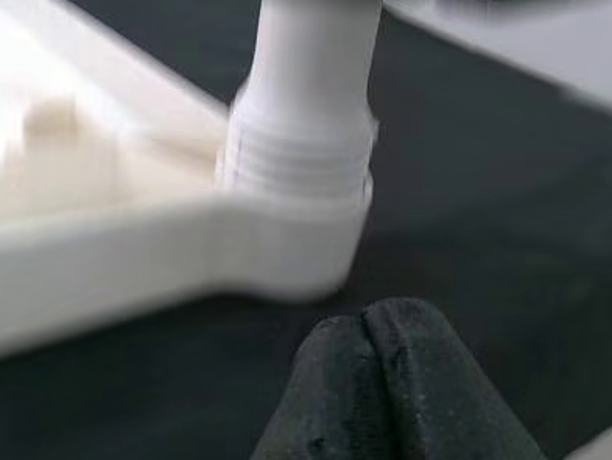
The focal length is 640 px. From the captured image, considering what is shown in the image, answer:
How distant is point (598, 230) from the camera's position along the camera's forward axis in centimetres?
33.8

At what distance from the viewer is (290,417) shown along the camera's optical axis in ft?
0.232

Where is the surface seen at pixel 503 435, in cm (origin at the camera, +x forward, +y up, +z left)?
(6.4, -2.2, -2.1)

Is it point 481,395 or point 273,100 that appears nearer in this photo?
point 481,395

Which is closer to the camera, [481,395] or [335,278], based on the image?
[481,395]

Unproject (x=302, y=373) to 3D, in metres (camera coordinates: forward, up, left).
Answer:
(0.079, -0.018, 0.000)

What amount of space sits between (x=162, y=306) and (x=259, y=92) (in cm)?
7.6

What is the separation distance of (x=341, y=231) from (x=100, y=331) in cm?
8.5

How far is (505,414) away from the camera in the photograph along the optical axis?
6.8 centimetres

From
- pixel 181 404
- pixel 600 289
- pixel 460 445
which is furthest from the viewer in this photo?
pixel 600 289

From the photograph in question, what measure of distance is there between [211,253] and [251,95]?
53mm

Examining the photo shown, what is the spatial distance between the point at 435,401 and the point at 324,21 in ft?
0.456

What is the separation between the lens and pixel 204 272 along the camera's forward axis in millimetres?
216

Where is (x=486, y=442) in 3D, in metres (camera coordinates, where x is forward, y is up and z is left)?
(0.063, -0.022, -0.018)

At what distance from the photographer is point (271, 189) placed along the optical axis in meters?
0.205

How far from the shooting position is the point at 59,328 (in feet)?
0.617

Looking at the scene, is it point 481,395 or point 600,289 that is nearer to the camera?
point 481,395

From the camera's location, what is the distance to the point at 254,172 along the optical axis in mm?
204

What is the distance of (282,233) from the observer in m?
0.213

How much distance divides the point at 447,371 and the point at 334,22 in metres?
0.134

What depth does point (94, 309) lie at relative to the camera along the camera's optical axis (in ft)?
0.634

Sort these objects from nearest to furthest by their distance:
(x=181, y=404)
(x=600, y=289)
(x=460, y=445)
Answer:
(x=460, y=445) < (x=181, y=404) < (x=600, y=289)
